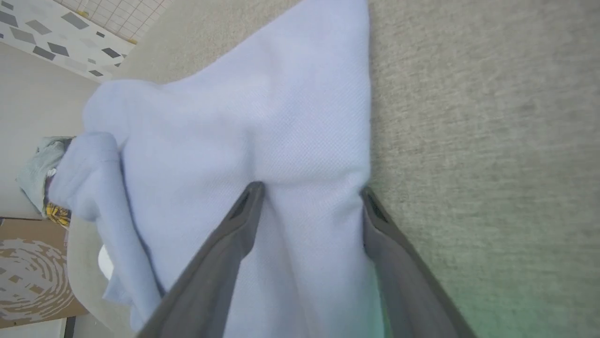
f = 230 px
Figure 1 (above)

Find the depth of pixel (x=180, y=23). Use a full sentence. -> Relative to the camera, pixel (x=180, y=23) sits at a depth of 215 mm.
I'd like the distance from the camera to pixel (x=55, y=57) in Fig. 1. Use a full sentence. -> The z-distance from the camera to pixel (x=55, y=57) in Fig. 1 is 1136 mm.
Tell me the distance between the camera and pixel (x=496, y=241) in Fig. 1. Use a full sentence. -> The distance between the lens and pixel (x=496, y=241) in Fig. 1 is 68 mm.
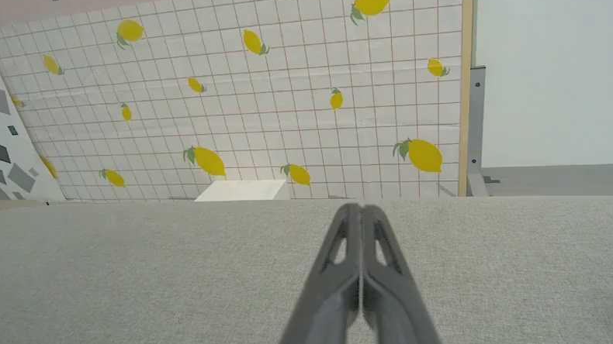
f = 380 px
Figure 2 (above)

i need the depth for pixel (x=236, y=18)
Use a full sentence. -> The estimated depth of pixel (x=236, y=18) from the camera is 899 mm.
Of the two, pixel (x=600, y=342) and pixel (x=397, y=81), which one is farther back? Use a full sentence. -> Of pixel (x=600, y=342) and pixel (x=397, y=81), the more remote from the camera is pixel (x=397, y=81).
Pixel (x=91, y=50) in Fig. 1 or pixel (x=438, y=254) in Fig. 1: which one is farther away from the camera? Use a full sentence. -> From the camera's viewpoint, the farther of pixel (x=91, y=50) in Fig. 1 and pixel (x=438, y=254) in Fig. 1 is pixel (x=91, y=50) in Fig. 1.
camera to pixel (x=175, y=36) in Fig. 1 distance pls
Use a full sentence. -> The image puts pixel (x=175, y=36) in Fig. 1 at a depth of 215 mm.
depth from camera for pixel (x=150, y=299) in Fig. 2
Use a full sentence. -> Pixel (x=150, y=299) in Fig. 2 appears at a camera distance of 352 mm.
